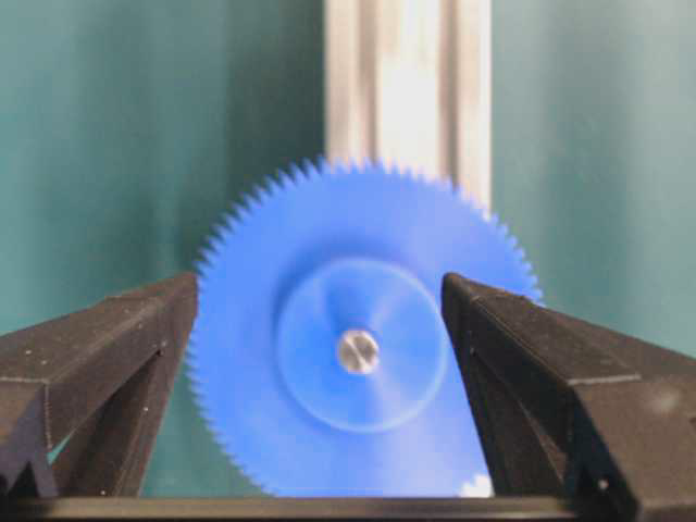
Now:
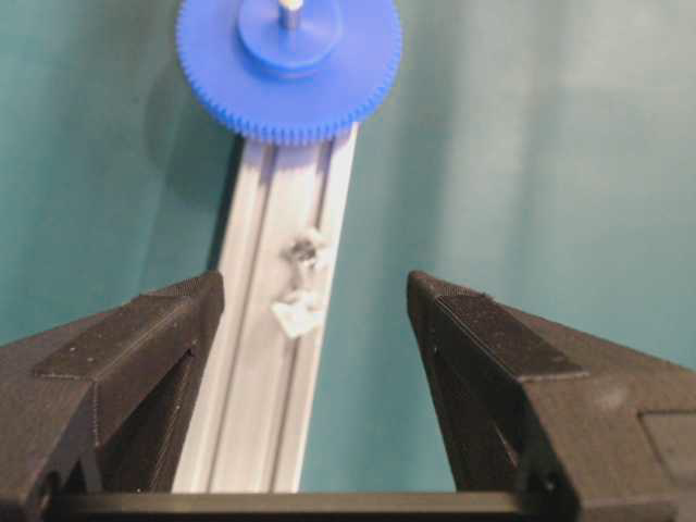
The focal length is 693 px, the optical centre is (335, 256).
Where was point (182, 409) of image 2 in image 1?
on the gripper
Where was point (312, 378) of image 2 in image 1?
out of view
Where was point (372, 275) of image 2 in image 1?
out of view
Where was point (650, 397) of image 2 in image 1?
on the gripper
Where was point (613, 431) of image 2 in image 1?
on the gripper
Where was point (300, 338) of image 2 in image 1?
out of view
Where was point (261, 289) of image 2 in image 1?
out of view
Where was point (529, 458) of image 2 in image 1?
on the gripper
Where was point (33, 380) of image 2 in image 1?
on the gripper
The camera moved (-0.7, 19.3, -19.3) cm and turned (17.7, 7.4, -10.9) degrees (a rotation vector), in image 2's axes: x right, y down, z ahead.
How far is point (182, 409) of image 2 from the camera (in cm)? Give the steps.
In image 1: it moves with the camera, so can't triangulate
Estimated depth: about 13.5 cm
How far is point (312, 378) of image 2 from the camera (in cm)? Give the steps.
In image 1: out of view, so can't triangulate
Estimated depth: about 35.5 cm
